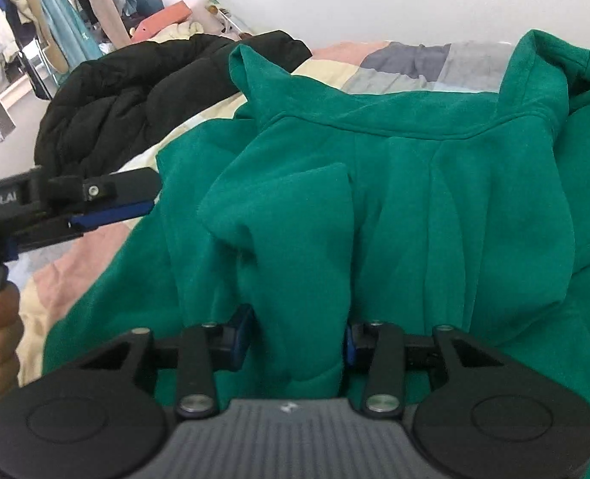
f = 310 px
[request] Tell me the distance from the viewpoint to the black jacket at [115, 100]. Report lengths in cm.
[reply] The distance between the lens and the black jacket at [115, 100] is 50.3 cm.
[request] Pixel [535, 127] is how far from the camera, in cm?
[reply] The z-distance from the camera to pixel [535, 127] is 16.5 cm.
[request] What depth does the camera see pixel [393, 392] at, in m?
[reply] The camera is separated from pixel [393, 392] by 0.062 m.
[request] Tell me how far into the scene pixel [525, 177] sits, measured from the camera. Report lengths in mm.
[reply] The z-distance from the camera to pixel [525, 177] is 165 mm.
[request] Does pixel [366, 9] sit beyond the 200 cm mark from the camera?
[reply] no
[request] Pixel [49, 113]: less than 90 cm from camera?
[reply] yes
